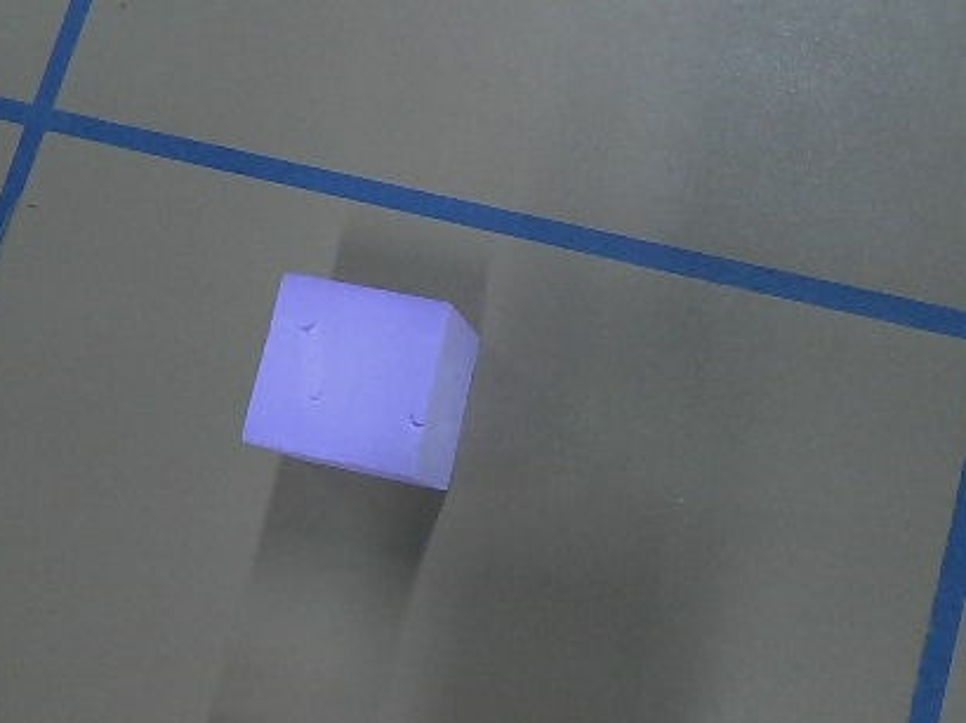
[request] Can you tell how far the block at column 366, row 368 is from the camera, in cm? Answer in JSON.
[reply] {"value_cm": 36.3}
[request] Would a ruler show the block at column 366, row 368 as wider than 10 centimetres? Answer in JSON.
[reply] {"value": false}
